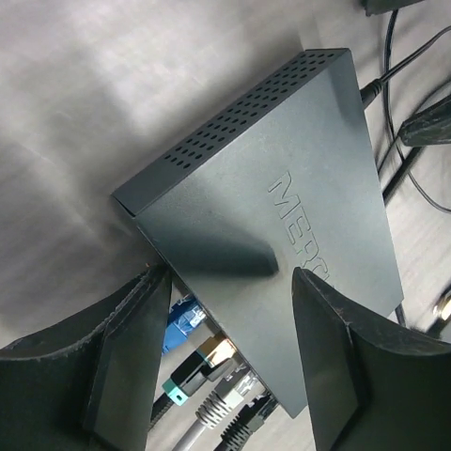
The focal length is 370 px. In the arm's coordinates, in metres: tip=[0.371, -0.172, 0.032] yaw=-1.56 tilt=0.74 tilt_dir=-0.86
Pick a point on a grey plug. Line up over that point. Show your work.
Grey plug: at (223, 399)
Where the gripper would land: (229, 272)
Offset right in the picture ≈ -0.008 m
Offset up in the picture ≈ -0.064 m
Picture right, in the arm's axes = (cos(yaw), sin(yaw)) = (cos(-1.56), sin(-1.56)) = (0.011, -1.000)
Picture up, in the arm's axes = (-sin(yaw), cos(yaw)) = (1.000, 0.011)
Move = offset right × picture right + offset up × picture up = -0.008 × (0.011, -1.000) + (-0.064) × (1.000, 0.011) = (-0.064, 0.007) m
New position = tip + move = (0.371, -0.172) + (-0.064, 0.007) = (0.307, -0.165) m
Length of the move = √((-0.064)² + 0.007²) = 0.064 m
Lined up before the move (within 0.02 m)? 0.064 ≥ 0.02, so no
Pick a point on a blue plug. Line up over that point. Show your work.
Blue plug: at (182, 318)
Where the gripper would land: (229, 272)
Offset right in the picture ≈ -0.022 m
Offset up in the picture ≈ -0.013 m
Picture right, in the arm's axes = (cos(yaw), sin(yaw)) = (cos(-1.56), sin(-1.56)) = (0.011, -1.000)
Picture up, in the arm's axes = (-sin(yaw), cos(yaw)) = (1.000, 0.011)
Move = offset right × picture right + offset up × picture up = -0.022 × (0.011, -1.000) + (-0.013) × (1.000, 0.011) = (-0.013, 0.022) m
New position = tip + move = (0.371, -0.172) + (-0.013, 0.022) = (0.358, -0.150) m
Length of the move = √((-0.013)² + 0.022²) = 0.026 m
Lined up before the move (within 0.02 m)? 0.026 ≥ 0.02, so no
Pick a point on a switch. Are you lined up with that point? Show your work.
Switch: at (284, 216)
Where the gripper would land: (229, 272)
Offset right in the picture ≈ 0.019 m
Offset up in the picture ≈ 0.023 m
Picture right, in the arm's axes = (cos(yaw), sin(yaw)) = (cos(-1.56), sin(-1.56)) = (0.011, -1.000)
Picture up, in the arm's axes = (-sin(yaw), cos(yaw)) = (1.000, 0.011)
Move = offset right × picture right + offset up × picture up = 0.019 × (0.011, -1.000) + 0.023 × (1.000, 0.011) = (0.023, -0.019) m
New position = tip + move = (0.371, -0.172) + (0.023, -0.019) = (0.394, -0.191) m
Length of the move = √(0.023² + (-0.019)²) = 0.030 m
Lined up (within 0.02 m)? 0.030 ≥ 0.02, so no
